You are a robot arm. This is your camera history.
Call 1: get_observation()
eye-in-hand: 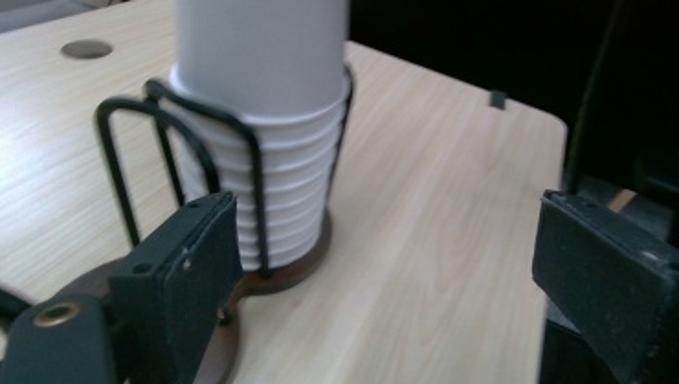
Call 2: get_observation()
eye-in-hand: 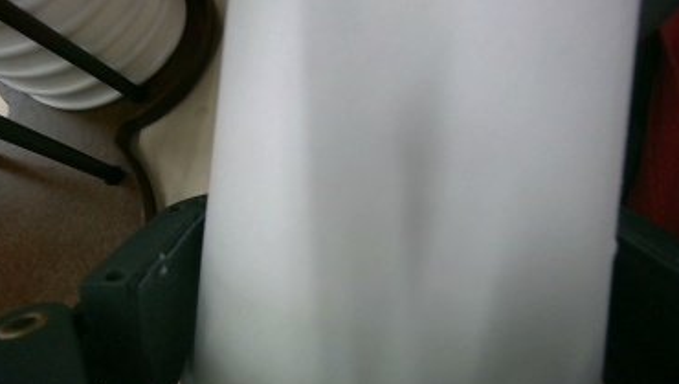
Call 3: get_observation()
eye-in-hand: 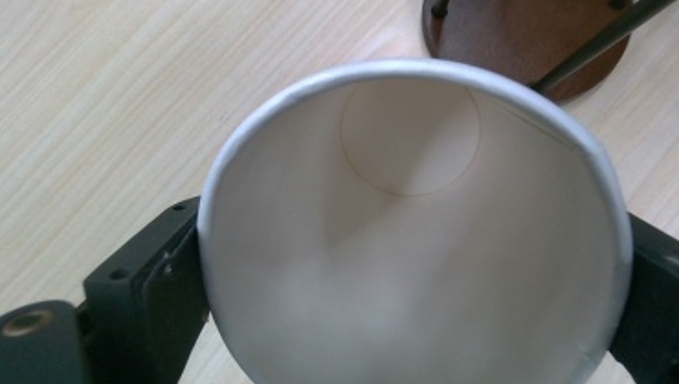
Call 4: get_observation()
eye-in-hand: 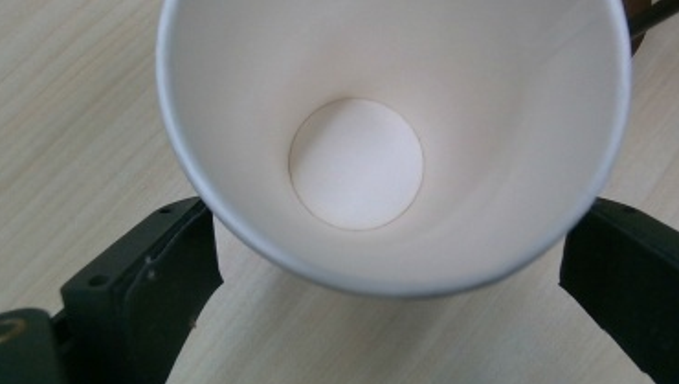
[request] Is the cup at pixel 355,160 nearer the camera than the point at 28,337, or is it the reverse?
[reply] point at 28,337
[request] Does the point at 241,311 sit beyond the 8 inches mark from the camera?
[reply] nope
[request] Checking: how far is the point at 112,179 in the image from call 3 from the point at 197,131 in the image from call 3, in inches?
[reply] 2.2
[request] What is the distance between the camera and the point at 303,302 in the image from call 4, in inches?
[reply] 6.7
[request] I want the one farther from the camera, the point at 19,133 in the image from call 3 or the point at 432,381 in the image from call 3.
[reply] point at 19,133 in the image from call 3
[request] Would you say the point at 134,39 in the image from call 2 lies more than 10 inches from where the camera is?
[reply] nope
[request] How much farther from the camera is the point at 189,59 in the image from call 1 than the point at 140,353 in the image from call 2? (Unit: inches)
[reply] 4.2
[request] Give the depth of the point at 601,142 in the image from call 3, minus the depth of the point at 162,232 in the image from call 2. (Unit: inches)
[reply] 5.1
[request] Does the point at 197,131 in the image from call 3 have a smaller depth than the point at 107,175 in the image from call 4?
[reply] nope
